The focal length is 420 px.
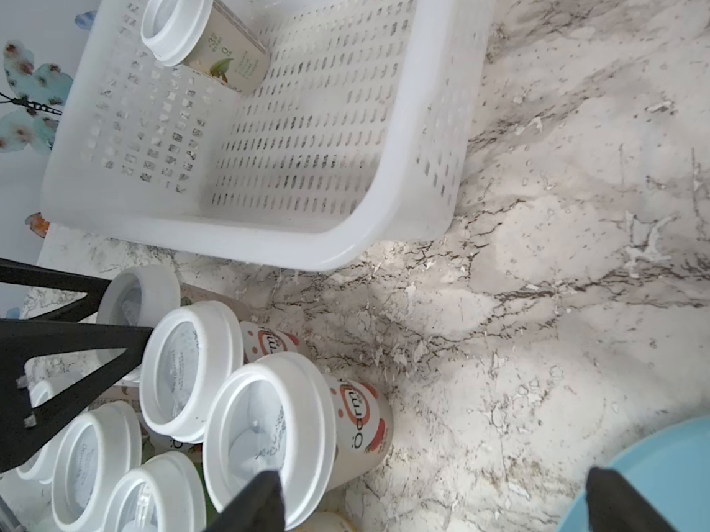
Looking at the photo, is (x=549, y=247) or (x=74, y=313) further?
(x=74, y=313)

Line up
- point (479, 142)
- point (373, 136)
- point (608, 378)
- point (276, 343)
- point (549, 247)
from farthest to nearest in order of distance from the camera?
point (373, 136)
point (276, 343)
point (479, 142)
point (549, 247)
point (608, 378)

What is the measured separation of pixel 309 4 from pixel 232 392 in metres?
0.320

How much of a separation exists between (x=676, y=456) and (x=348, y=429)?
0.140 metres

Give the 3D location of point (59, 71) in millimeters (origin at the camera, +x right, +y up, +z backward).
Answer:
(-446, 281, -728)

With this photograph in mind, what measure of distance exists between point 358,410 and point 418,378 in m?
0.041

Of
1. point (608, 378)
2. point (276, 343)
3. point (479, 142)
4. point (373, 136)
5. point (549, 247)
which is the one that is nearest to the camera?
point (608, 378)

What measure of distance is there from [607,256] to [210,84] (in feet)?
1.190

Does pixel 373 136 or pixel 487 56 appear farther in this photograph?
pixel 373 136

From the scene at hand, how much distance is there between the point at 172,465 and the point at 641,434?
0.234 meters

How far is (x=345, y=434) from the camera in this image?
0.667 feet

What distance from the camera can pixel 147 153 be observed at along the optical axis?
0.379 meters

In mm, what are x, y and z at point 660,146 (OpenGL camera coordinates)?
(144, 53, -176)

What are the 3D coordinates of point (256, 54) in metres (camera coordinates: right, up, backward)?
(-0.082, 0.172, -0.383)

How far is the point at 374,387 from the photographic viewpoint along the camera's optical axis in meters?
0.246

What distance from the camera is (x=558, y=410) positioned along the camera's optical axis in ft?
0.602

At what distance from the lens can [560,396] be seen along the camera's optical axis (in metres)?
0.184

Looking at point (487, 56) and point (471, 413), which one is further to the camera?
point (487, 56)

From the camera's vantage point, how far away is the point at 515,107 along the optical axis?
0.231 metres

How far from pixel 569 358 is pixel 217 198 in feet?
1.076

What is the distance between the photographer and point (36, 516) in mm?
497

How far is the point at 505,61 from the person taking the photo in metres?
0.241

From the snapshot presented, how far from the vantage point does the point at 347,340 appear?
0.277 meters
